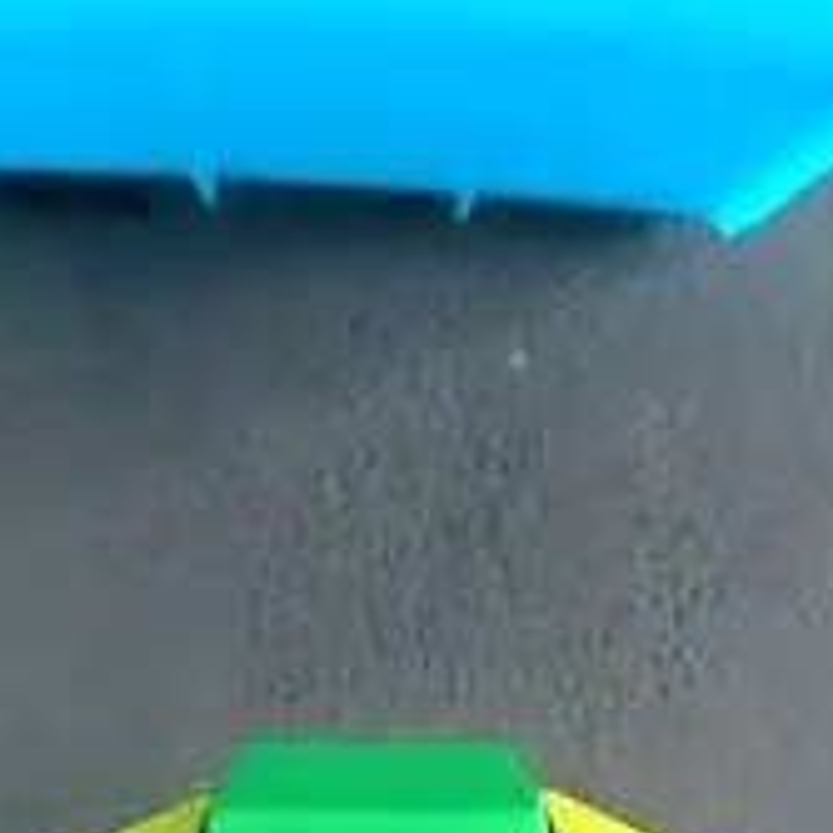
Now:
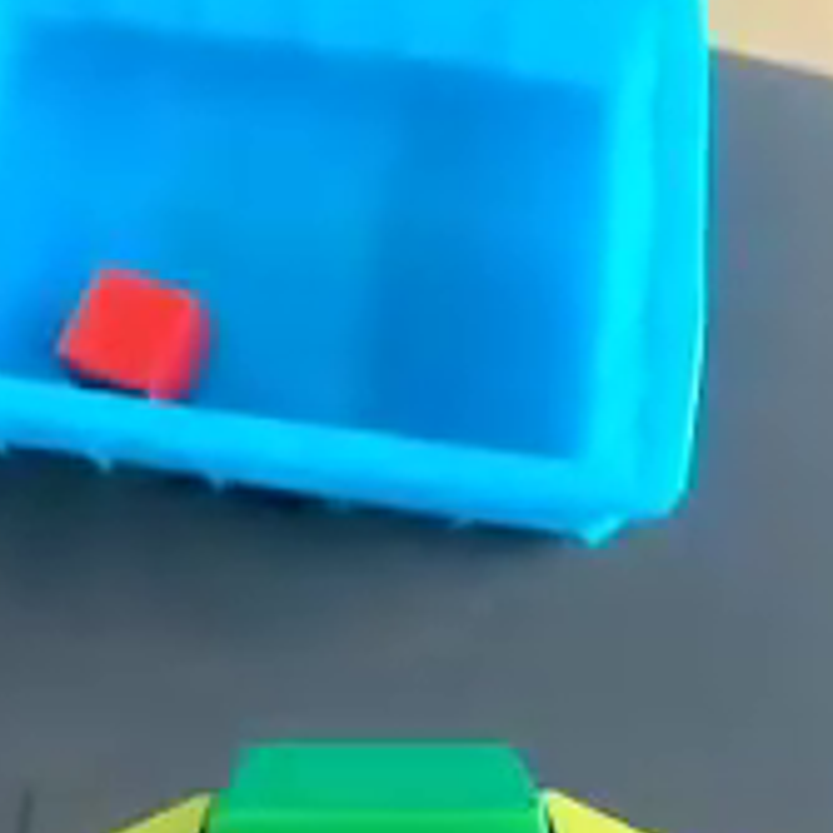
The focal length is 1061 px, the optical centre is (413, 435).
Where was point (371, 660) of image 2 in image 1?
[300, 501]
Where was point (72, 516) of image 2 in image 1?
out of view
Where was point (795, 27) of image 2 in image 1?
out of view
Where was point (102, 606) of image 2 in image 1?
out of view
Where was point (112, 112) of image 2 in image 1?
out of view
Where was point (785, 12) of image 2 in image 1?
out of view
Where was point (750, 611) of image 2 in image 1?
out of view
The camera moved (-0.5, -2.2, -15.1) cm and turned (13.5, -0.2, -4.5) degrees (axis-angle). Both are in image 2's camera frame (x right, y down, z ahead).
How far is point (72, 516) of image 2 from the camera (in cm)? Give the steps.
In image 1: out of view, so can't triangulate
Depth by eye ≈ 29.5 cm
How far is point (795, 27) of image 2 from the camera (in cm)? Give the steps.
In image 1: out of view, so can't triangulate
Depth by eye ≈ 119.9 cm
